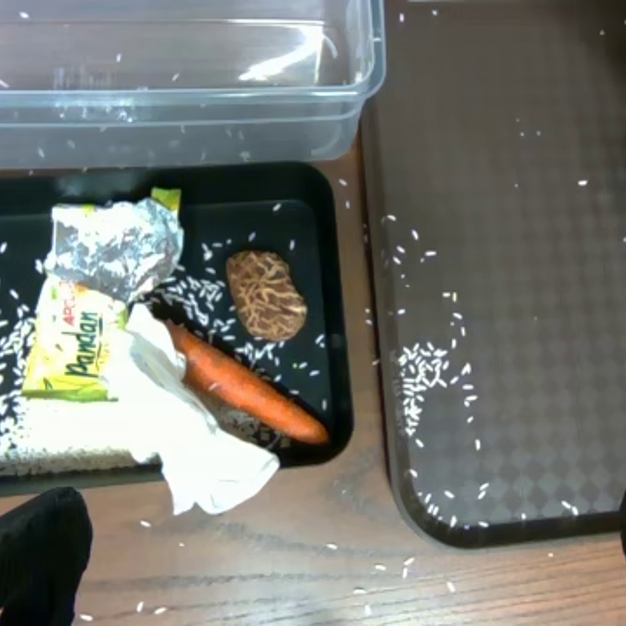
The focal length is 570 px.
(1) How far to the left or right of where the gripper is pointing is the carrot at (219, 376) (inches)?
Solution: 3.2 inches to the left.
